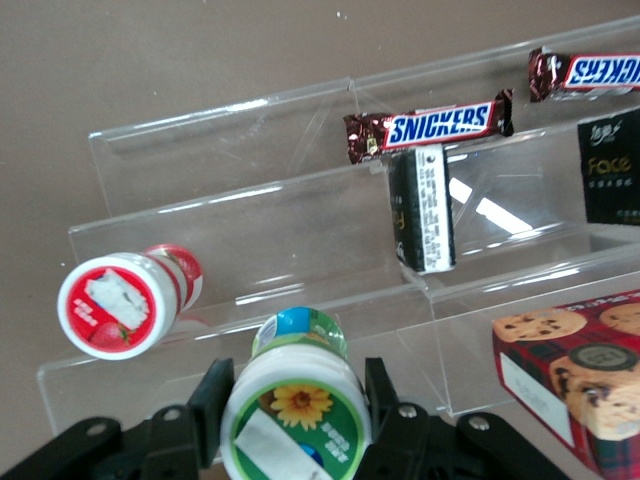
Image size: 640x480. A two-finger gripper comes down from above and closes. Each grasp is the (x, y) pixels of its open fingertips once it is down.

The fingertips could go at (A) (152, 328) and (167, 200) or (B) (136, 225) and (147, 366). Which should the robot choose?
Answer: B

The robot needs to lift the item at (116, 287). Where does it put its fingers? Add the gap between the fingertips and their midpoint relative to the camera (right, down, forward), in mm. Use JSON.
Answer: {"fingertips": [[107, 237], [169, 354]], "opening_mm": 77, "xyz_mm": [-109, 33, 224]}

